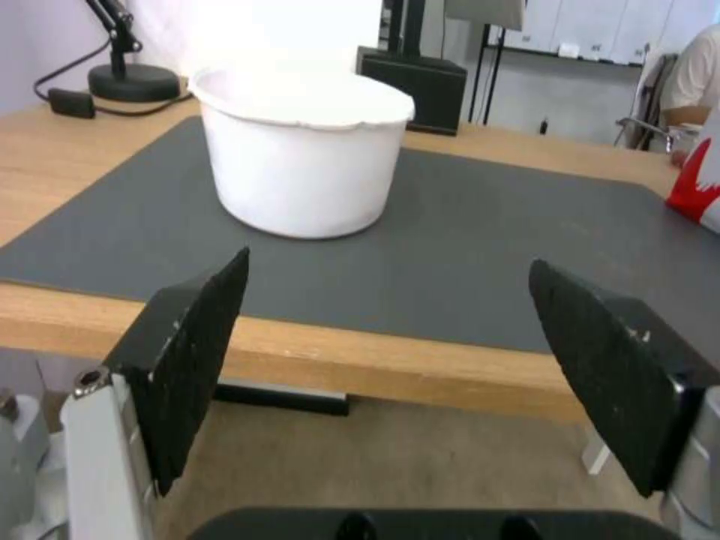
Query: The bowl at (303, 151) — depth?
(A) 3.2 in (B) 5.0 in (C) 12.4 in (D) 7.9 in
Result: (C) 12.4 in
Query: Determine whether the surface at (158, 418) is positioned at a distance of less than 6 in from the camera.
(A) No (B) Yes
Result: (B) Yes
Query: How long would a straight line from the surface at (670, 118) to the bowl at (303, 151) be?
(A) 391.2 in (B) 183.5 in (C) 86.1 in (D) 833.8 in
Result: (C) 86.1 in
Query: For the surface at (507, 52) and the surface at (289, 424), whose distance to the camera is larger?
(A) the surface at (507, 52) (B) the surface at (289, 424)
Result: (A) the surface at (507, 52)
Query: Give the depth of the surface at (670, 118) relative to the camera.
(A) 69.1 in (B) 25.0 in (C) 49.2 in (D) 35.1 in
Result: (A) 69.1 in
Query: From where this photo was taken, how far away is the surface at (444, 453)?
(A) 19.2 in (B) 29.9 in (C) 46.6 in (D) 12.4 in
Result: (C) 46.6 in
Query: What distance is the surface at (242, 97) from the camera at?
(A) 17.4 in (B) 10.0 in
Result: (A) 17.4 in
